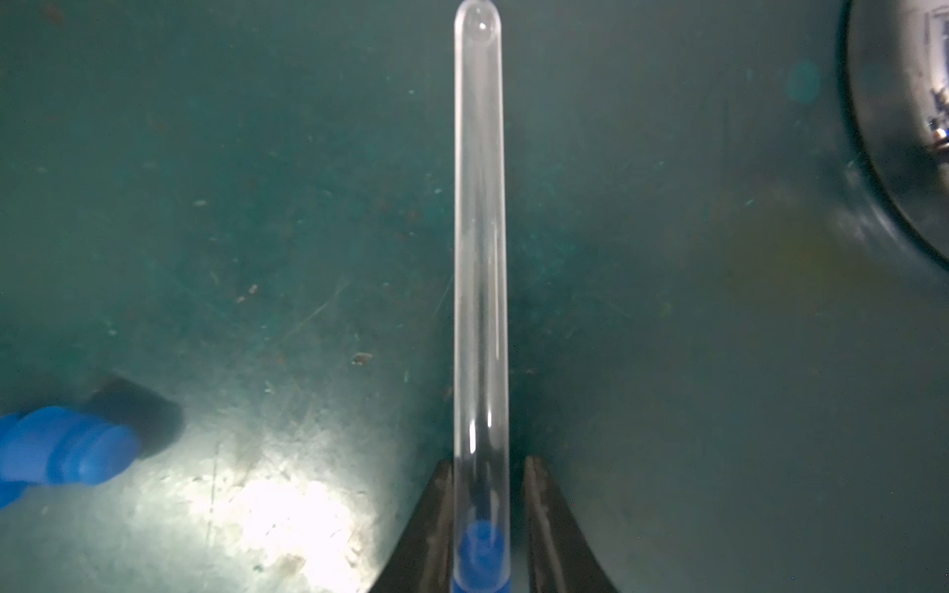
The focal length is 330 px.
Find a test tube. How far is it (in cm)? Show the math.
Pixel: (482, 480)
Edges: (455, 296), (506, 296)
Apparent size = 506 - 455 = 51 px
Actual size ≈ 1.5 cm
Depth = focal length · actual size / apparent size = 330 · 1.5 / 51 = 9.7 cm
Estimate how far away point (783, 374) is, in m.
0.11
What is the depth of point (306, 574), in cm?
9.4
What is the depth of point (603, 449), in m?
0.10
